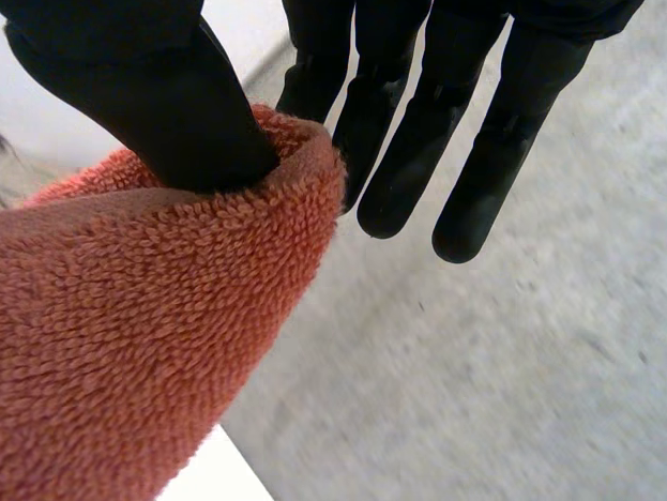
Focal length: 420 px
Operator: What is the Euclidean distance between the spot at pixel (x=595, y=322) and the spot at pixel (x=533, y=191)?
1: 15 centimeters 2: 10 centimeters 3: 24 centimeters 4: 37 centimeters
Robot: 3
Operator: in the picture how much farther away the spot at pixel (x=352, y=401) is than the spot at pixel (x=550, y=465)
1: 11 centimeters 2: 7 centimeters
Robot: 1
Operator: Depth of the spot at pixel (x=407, y=470) from the viewer?
1: 69 centimeters 2: 32 centimeters
Robot: 1
Operator: Quick check: how far is the spot at pixel (x=407, y=470) from the spot at pixel (x=550, y=465)?
1: 22 centimeters 2: 10 centimeters
Robot: 1
Operator: Depth of the spot at pixel (x=595, y=322) from the viewer?
1: 37 centimeters 2: 11 centimeters 3: 21 centimeters 4: 67 centimeters
Robot: 4
Operator: depth from camera for the spot at pixel (x=619, y=92)
1: 151 centimeters 2: 74 centimeters
Robot: 2
Operator: How far off is the spot at pixel (x=533, y=191) from whoever took this picture?
1: 74 centimeters 2: 117 centimeters
Robot: 1
Operator: the depth at the spot at pixel (x=617, y=221)?
1: 69 centimeters 2: 37 centimeters
Robot: 1
